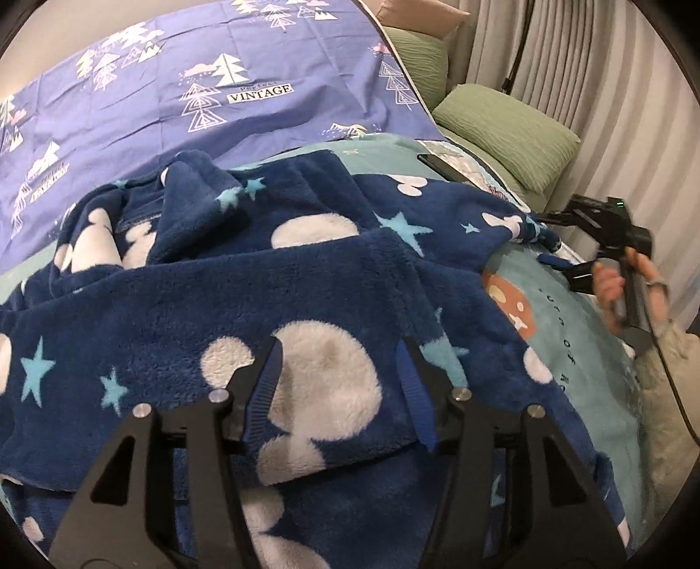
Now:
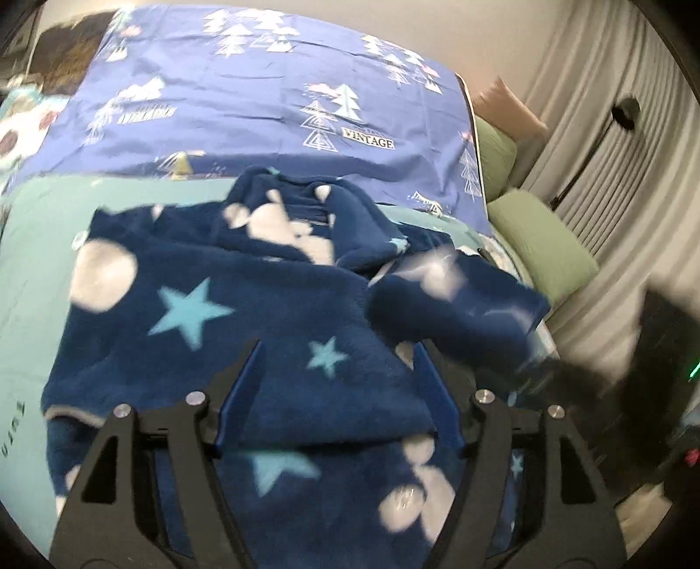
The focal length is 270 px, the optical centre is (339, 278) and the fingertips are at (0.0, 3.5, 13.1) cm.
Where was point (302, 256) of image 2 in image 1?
[106, 270]
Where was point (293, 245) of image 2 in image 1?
[98, 263]
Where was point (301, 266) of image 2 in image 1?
[94, 286]
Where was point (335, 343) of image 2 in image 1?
[116, 373]
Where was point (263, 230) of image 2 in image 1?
[79, 260]
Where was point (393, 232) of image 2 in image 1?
[225, 185]
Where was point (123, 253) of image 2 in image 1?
[6, 337]
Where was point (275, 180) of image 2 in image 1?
[118, 193]
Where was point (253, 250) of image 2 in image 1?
[71, 287]
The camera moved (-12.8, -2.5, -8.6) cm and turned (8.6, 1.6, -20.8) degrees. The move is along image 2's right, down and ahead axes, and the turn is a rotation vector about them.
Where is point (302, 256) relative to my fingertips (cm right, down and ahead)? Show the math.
Same point in image 1: (106, 270)
Lens distortion: too large to triangulate
Depth by eye ≈ 22.1 cm
Right of the camera = (x - centre x) · depth / focal length = (302 - 339) · 22.1 / 270 = -3.0 cm
Down from the camera = (y - centre y) · depth / focal length = (256 - 278) · 22.1 / 270 = -1.8 cm
Offset = (right, down, depth) - fingertips = (-3.0, -1.8, 22.1) - (0.0, 3.5, 13.1) = (-3.0, -5.3, 9.0) cm
Between the fingers? no
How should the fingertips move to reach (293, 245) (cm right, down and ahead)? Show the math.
Same point in image 1: (98, 263)
Lens distortion: too large to triangulate
Depth by eye ≈ 22.1 cm
Right of the camera = (x - centre x) · depth / focal length = (293 - 339) · 22.1 / 270 = -3.8 cm
Down from the camera = (y - centre y) · depth / focal length = (245 - 278) · 22.1 / 270 = -2.7 cm
Offset = (right, down, depth) - fingertips = (-3.8, -2.7, 22.1) - (0.0, 3.5, 13.1) = (-3.8, -6.2, 9.0) cm
Between the fingers? no
